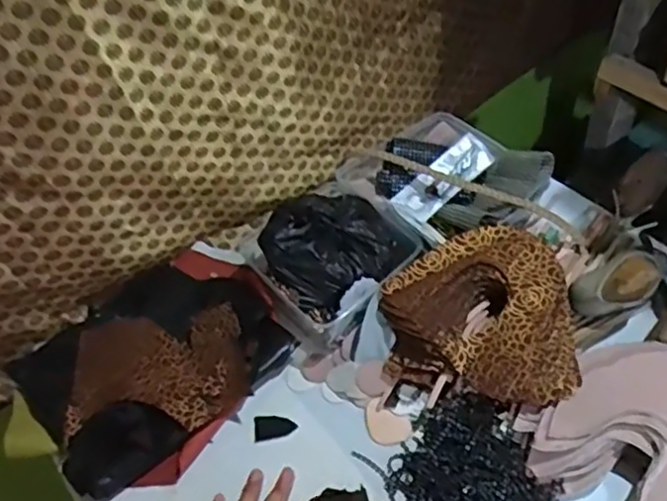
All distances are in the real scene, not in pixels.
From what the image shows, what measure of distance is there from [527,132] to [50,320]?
94.2 centimetres

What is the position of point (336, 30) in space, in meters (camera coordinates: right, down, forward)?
(0.004, -0.251, 0.731)

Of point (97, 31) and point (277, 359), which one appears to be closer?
point (97, 31)

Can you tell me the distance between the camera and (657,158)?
3.050ft

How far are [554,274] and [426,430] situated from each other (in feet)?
0.671

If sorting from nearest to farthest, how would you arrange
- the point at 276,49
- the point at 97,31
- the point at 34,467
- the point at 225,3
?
1. the point at 97,31
2. the point at 225,3
3. the point at 276,49
4. the point at 34,467

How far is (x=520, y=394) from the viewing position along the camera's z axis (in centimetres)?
59.5

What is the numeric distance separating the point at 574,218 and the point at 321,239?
0.351 m

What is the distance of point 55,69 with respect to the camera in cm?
55.9

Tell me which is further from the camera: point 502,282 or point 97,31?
point 502,282

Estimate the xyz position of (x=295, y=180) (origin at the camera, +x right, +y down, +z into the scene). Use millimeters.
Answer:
(-51, -92, 851)

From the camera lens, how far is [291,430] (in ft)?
2.163

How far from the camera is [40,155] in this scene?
594 mm

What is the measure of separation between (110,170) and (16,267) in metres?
0.142

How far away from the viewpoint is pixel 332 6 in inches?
27.78

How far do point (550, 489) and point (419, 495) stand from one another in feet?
0.395

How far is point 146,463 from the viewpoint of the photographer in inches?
24.40

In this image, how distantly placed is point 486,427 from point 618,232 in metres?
0.319

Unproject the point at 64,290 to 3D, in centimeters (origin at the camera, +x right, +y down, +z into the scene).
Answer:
(-30.8, 4.6, 73.5)

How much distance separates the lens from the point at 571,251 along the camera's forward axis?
0.744 meters

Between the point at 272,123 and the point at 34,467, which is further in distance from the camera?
the point at 34,467

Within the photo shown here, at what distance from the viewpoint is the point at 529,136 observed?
128.7 cm

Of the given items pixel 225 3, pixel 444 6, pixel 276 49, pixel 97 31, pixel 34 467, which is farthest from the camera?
pixel 34 467
